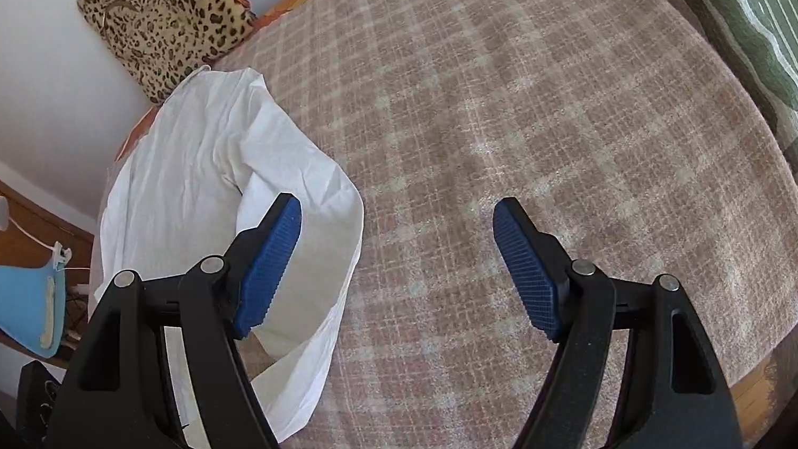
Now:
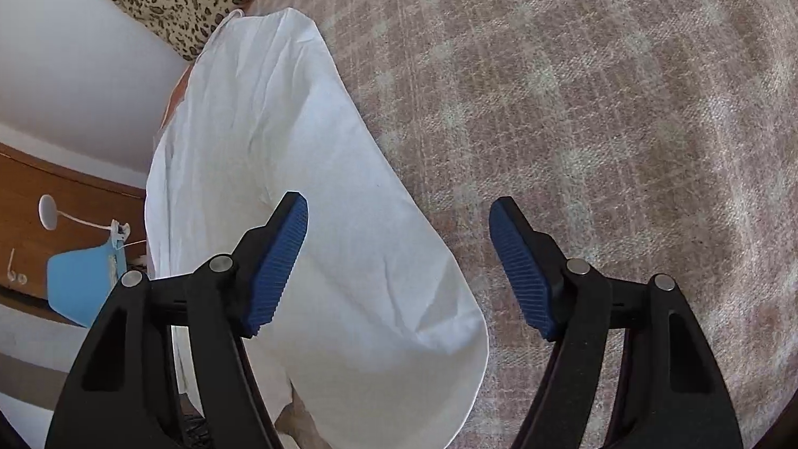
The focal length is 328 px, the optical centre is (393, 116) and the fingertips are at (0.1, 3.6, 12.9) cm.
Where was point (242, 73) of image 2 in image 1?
[210, 109]
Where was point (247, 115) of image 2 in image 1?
[211, 141]
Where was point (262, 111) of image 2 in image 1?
[222, 137]
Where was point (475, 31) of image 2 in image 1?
[354, 82]
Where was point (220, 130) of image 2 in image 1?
[186, 153]
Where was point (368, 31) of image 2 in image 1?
[298, 83]
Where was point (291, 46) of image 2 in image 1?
[246, 91]
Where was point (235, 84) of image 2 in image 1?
[204, 118]
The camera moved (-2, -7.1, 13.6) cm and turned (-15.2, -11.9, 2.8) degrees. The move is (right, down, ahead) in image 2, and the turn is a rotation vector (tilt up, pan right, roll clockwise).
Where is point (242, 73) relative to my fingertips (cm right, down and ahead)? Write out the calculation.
Same point in image 1: (210, 109)
Lens distortion: too large to triangulate
Depth by eye ≈ 30.4 cm
Right of the camera ≈ -15.2 cm
Down from the camera ≈ -4.3 cm
From the fingertips = (right, down, depth) - fingertips = (-15.2, -4.3, 30.4) - (0.1, 3.6, 12.9) = (-15.3, -7.9, 17.5) cm
Between the fingers? no
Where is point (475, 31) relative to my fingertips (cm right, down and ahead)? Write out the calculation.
Same point in image 1: (354, 82)
Lens distortion: too large to triangulate
Depth by eye ≈ 16.4 cm
Right of the camera ≈ 4.3 cm
Down from the camera ≈ -4.4 cm
From the fingertips = (right, down, depth) - fingertips = (4.3, -4.4, 16.4) - (0.1, 3.6, 12.9) = (4.2, -8.0, 3.5) cm
Between the fingers? no
